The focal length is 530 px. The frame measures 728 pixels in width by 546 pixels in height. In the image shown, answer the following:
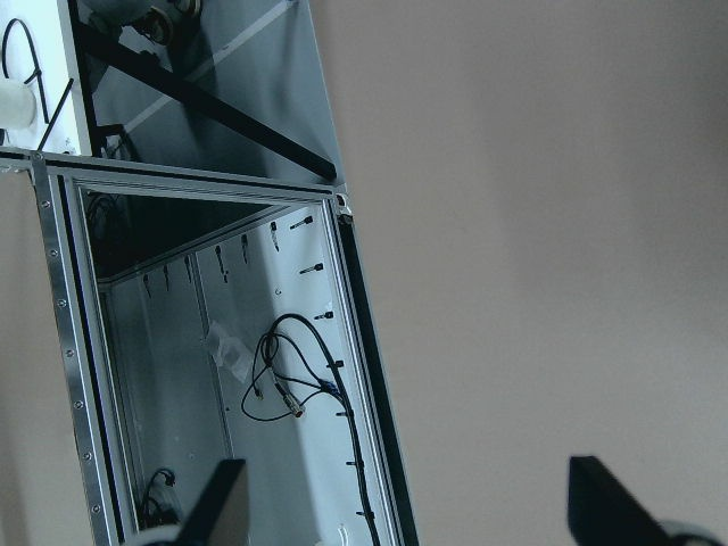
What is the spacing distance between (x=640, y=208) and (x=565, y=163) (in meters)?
0.055

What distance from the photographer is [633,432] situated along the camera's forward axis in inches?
12.40

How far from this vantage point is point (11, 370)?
2.199ft

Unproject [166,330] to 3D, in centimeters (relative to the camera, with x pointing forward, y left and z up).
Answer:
(128.0, 47.8, -13.2)

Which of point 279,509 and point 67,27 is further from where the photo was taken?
point 279,509

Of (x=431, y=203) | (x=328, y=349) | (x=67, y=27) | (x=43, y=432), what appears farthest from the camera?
(x=328, y=349)

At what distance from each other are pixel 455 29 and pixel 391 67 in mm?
57

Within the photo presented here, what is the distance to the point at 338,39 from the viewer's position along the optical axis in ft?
1.465

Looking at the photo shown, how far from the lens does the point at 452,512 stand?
37.9 cm

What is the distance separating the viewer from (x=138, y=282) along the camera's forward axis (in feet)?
4.500

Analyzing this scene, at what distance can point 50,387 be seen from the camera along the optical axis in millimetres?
631

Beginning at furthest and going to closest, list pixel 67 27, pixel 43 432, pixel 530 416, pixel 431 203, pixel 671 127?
pixel 67 27 → pixel 43 432 → pixel 431 203 → pixel 530 416 → pixel 671 127

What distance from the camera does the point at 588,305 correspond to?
334 millimetres

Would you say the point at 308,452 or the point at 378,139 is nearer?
the point at 378,139

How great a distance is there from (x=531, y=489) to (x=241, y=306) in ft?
2.834

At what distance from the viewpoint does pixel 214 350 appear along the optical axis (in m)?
1.174

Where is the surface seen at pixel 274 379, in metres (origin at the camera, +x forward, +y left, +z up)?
(1.072, 0.182, -0.209)

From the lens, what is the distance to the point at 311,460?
3.317 feet

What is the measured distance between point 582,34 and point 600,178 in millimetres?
94

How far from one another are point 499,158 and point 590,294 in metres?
0.111

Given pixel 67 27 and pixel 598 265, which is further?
pixel 67 27

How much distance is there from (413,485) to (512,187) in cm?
23.0

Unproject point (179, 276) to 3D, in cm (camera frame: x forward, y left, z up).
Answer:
(126.1, 44.2, -0.2)
